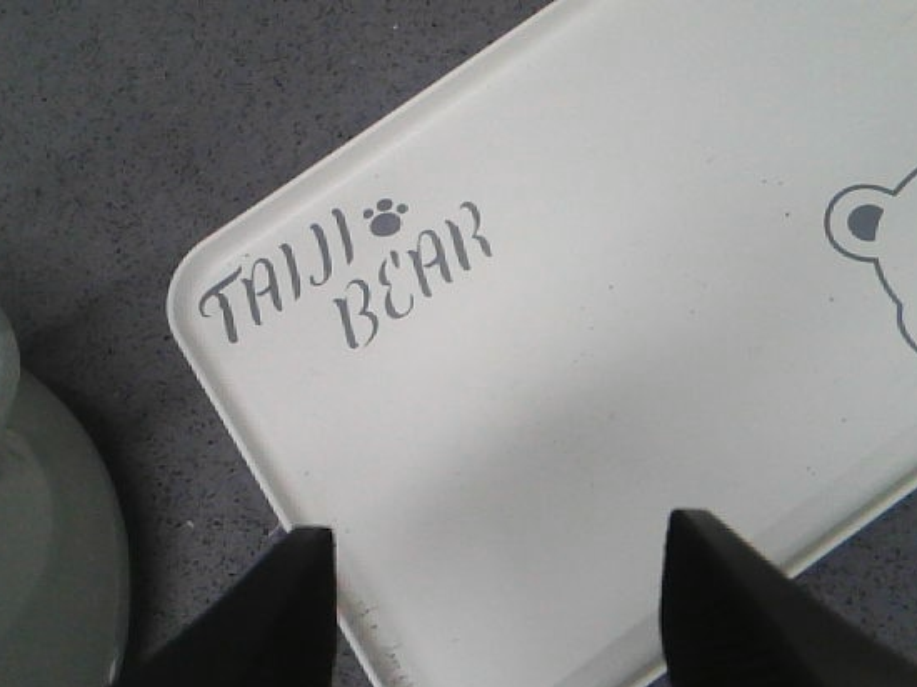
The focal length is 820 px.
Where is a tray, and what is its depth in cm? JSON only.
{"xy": [701, 254], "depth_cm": 35.4}
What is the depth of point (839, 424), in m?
0.33
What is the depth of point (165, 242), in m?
0.41
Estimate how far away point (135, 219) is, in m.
0.41
